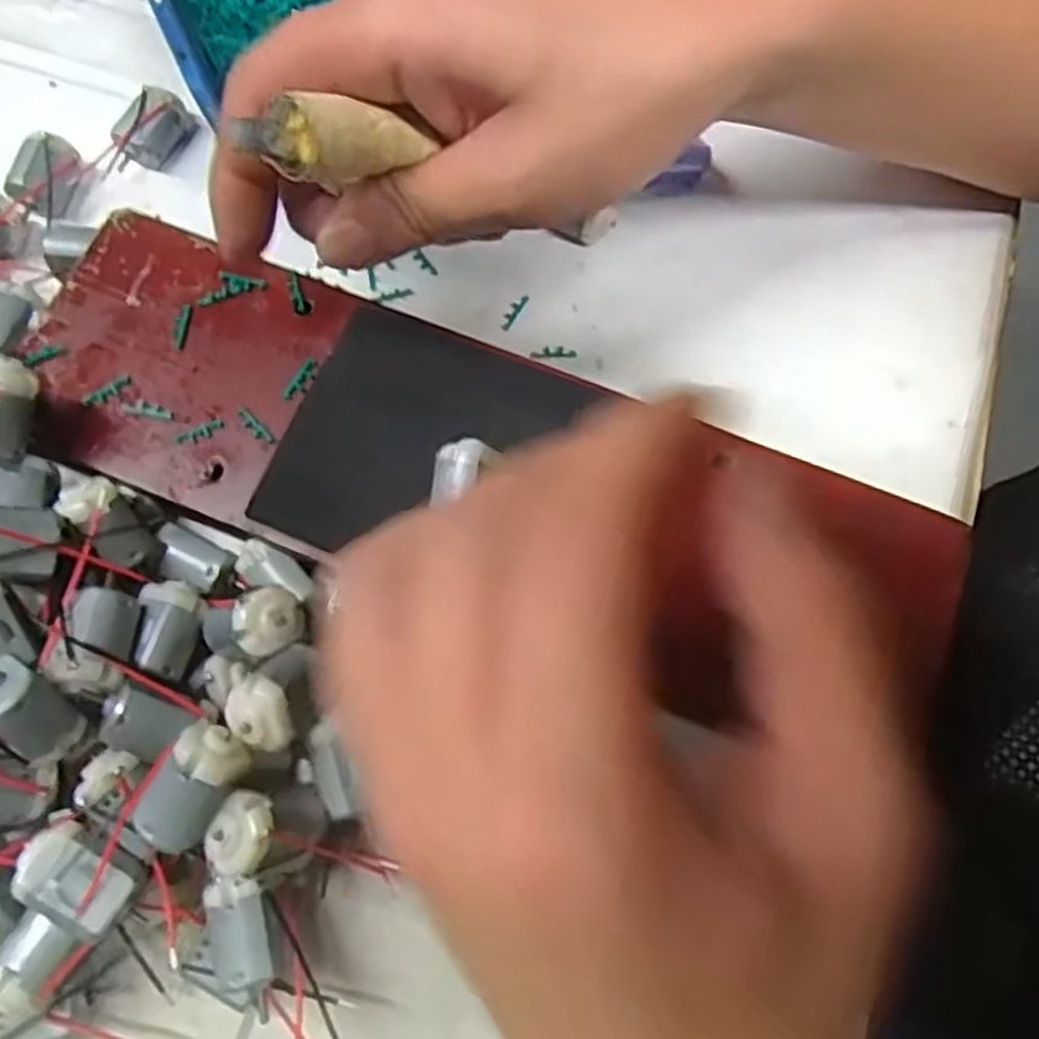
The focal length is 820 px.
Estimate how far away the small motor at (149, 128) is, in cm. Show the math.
Edge pixels: (175, 94), (126, 159)
True size ≈ 3.0 cm
Apparent size = √((175 - 126)² + (159 - 94)²) = 81 px
Depth = focal length · true size / apparent size = 820 · 3.0 / 81 = 30.4 cm
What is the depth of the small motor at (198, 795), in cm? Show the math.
Edge pixels: (228, 729), (150, 845)
True size ≈ 3.4 cm
Apparent size = √((228 - 150)² + (845 - 729)²) = 140 px
Depth = focal length · true size / apparent size = 820 · 3.4 / 140 = 19.9 cm
